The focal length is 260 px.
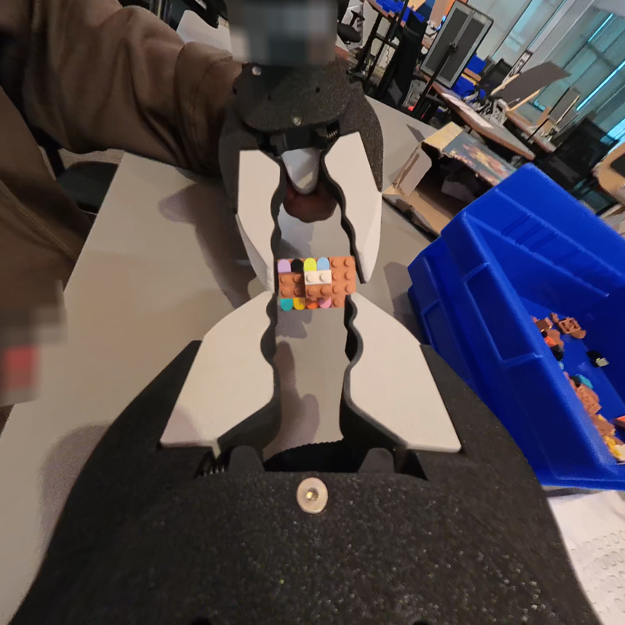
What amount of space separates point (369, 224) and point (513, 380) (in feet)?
0.446

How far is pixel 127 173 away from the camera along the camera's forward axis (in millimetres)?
245

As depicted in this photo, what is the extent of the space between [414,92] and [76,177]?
9.338 feet

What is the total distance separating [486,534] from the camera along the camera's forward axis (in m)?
0.046

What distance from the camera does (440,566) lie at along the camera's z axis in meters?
0.042

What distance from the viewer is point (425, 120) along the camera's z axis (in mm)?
2598

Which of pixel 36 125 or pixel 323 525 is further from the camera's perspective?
pixel 36 125

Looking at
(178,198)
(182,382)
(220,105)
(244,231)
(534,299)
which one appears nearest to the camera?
(182,382)

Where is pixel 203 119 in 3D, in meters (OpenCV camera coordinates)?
(-0.097, -0.172, 0.234)

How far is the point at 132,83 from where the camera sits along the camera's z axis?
22.9cm

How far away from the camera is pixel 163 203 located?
0.796ft

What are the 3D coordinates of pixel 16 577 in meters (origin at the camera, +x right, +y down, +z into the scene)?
(-0.120, 0.107, 0.106)

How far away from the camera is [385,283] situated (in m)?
0.306

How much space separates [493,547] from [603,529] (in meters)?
0.275

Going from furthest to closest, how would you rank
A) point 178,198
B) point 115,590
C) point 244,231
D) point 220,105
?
point 178,198, point 220,105, point 244,231, point 115,590

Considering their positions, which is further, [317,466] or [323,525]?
[317,466]

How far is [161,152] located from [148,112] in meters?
0.033

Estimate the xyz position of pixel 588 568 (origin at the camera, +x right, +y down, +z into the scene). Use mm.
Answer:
(184, 170, 175)

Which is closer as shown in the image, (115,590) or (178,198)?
(115,590)

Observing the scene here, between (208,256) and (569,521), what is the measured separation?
35.0 centimetres

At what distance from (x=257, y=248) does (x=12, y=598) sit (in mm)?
184

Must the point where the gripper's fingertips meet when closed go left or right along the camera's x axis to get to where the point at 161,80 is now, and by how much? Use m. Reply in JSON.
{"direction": "left", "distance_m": 0.132}

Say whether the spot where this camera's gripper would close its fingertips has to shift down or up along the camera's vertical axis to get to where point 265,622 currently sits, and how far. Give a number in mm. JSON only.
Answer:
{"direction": "down", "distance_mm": 52}

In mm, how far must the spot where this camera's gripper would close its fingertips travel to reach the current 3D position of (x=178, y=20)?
779

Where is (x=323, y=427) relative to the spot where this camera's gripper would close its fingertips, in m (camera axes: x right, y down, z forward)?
(0.008, 0.091, 0.043)

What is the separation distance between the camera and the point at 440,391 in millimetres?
76

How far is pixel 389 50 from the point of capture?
150.08 inches
